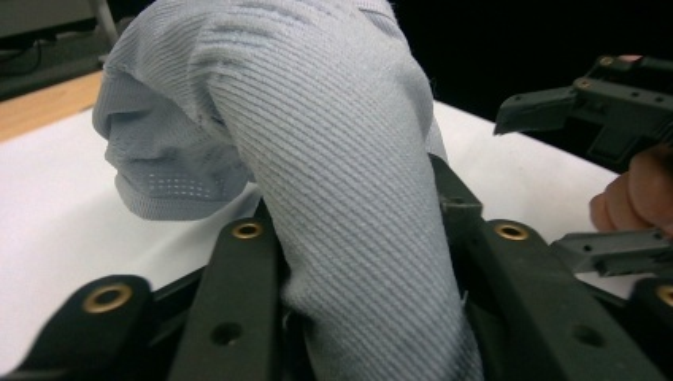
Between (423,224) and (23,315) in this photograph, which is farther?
(23,315)

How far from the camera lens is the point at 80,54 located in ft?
5.444

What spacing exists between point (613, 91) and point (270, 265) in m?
0.207

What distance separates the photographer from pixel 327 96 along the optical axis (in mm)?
65

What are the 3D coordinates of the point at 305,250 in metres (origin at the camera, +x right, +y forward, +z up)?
(-0.006, 0.065, -0.011)

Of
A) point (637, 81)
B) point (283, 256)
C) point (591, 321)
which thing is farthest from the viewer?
point (637, 81)

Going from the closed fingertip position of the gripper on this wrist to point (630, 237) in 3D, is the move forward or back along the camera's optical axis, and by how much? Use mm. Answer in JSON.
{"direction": "forward", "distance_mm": 31}

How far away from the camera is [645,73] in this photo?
0.605 feet

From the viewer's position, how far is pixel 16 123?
32.7cm

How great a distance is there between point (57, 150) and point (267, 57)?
307 millimetres

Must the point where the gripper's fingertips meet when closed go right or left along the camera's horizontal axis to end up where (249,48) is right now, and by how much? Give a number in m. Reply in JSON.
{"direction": "left", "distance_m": 0.027}

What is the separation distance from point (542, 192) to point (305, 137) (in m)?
0.313

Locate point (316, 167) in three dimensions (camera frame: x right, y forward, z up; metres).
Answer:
(-0.004, 0.063, 0.004)

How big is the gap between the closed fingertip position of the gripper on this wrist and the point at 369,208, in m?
0.049

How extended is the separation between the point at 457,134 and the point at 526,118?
16.9 centimetres

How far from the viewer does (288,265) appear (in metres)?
0.072

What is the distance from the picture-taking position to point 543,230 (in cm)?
27.7

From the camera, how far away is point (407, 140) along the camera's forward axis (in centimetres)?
6.9

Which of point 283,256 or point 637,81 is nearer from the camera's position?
point 283,256

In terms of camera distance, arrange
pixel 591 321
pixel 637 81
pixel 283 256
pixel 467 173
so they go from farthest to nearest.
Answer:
pixel 467 173 > pixel 637 81 > pixel 283 256 > pixel 591 321

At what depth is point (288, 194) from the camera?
0.214 feet

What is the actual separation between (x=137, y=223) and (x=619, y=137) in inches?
12.06

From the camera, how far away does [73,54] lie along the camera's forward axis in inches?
65.07

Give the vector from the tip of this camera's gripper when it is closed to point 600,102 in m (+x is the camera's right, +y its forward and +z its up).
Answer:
(0.131, 0.070, 0.049)

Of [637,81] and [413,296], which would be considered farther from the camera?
[637,81]

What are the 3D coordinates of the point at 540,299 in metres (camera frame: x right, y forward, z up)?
(0.034, 0.057, -0.018)

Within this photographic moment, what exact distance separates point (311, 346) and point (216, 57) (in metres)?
0.061
